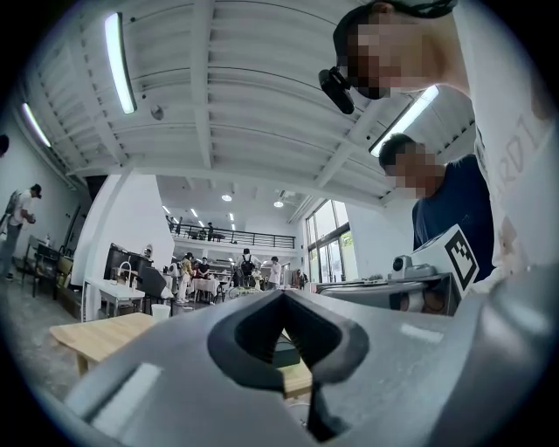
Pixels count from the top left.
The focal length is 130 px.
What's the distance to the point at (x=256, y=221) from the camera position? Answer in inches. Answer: Around 269.2 in
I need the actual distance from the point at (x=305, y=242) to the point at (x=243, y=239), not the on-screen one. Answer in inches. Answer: Around 123.7 in
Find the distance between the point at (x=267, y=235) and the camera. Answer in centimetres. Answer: Around 688.4 cm
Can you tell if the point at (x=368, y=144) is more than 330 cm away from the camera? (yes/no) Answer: No
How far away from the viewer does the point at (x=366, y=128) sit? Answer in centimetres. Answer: Around 124.9 cm
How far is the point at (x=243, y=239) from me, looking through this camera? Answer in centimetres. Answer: Around 656.1 cm
